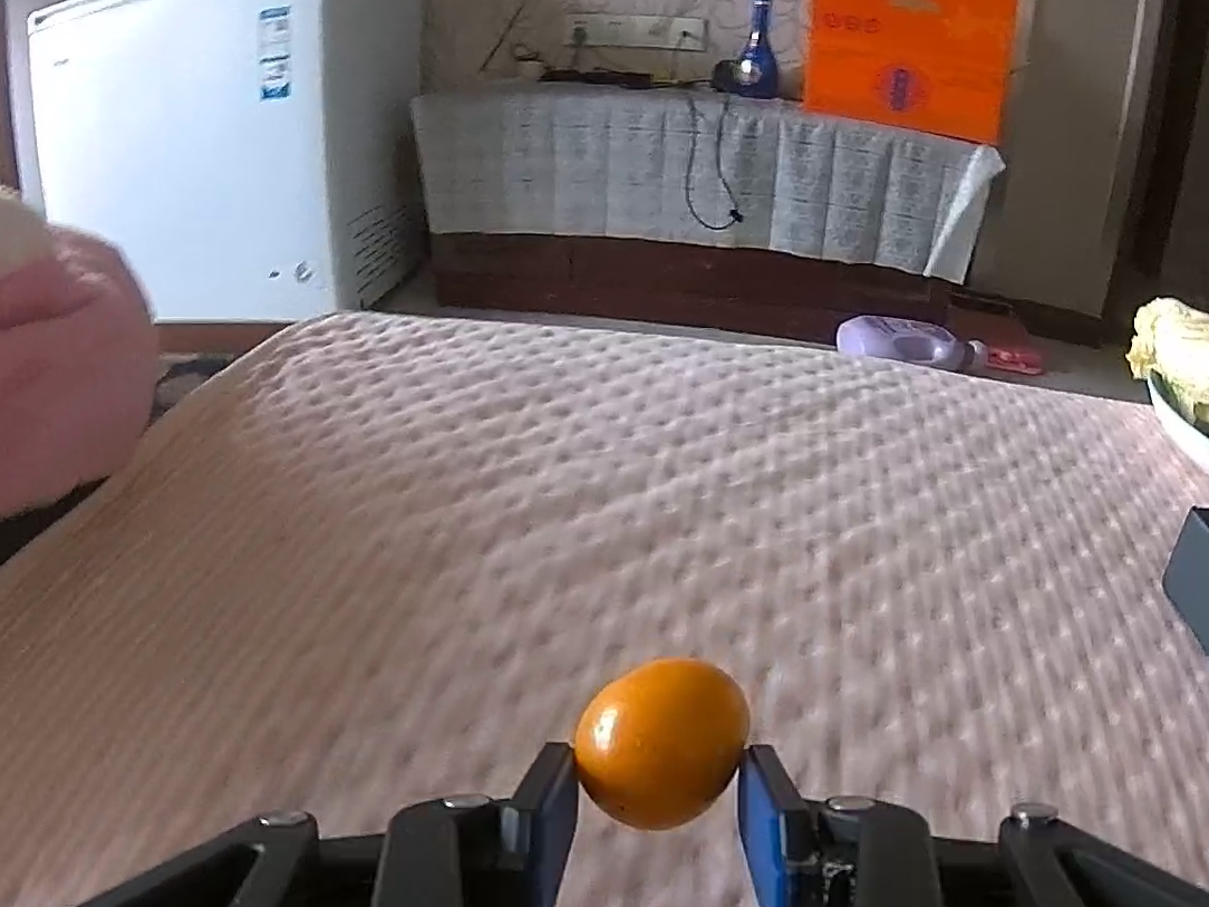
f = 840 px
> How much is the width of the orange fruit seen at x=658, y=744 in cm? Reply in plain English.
It's about 2.9 centimeters across.
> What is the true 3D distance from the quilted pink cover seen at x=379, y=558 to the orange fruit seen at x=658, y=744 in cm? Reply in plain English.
approx 20.3 centimeters
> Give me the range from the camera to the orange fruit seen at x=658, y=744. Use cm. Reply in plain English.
Roughly 14.3 centimeters from the viewpoint.
